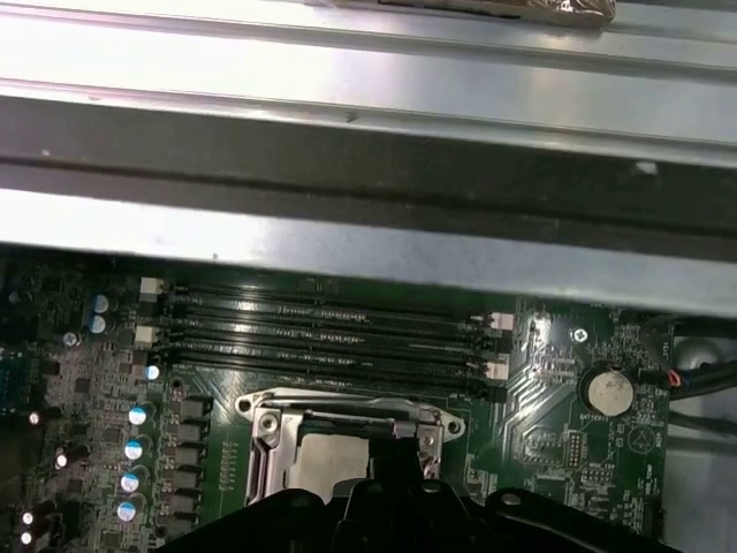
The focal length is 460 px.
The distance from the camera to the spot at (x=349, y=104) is 0.24 m.
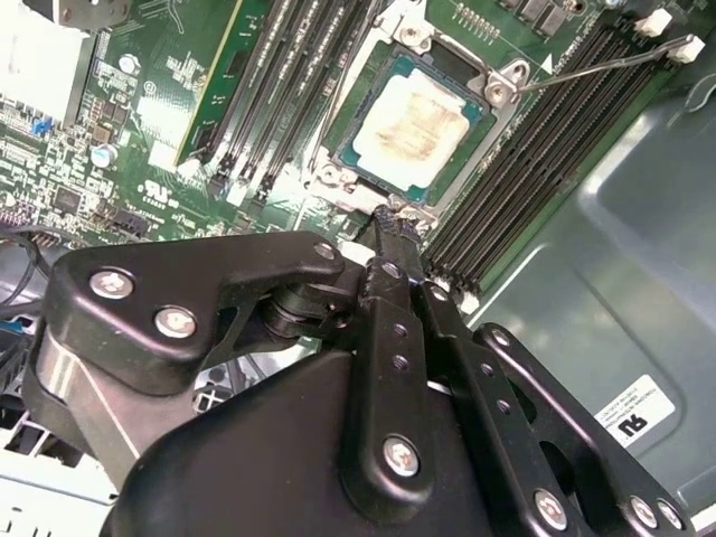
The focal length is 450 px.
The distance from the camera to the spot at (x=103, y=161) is 0.21 m.
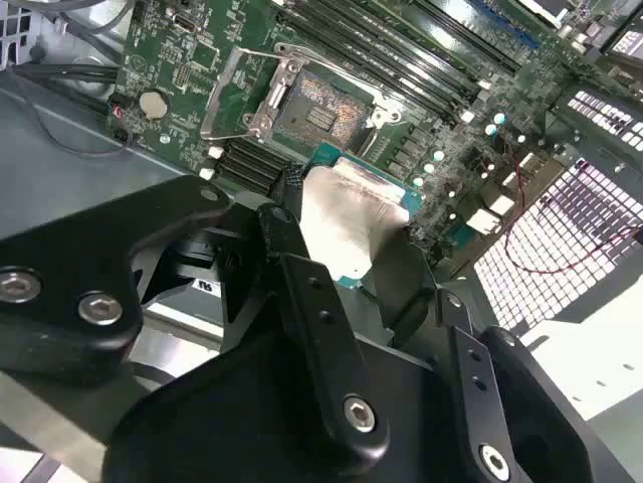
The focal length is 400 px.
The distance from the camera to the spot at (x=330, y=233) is 0.15 m.
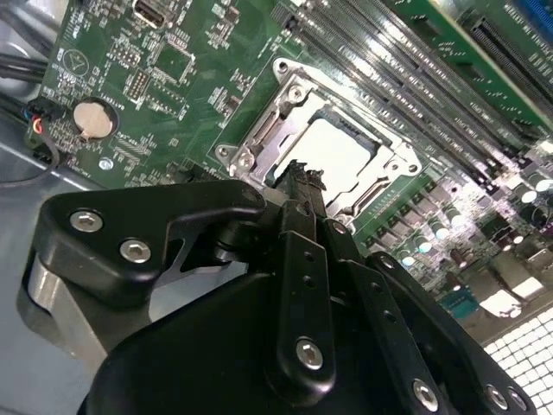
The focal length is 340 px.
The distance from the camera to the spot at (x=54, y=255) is 0.07 m.
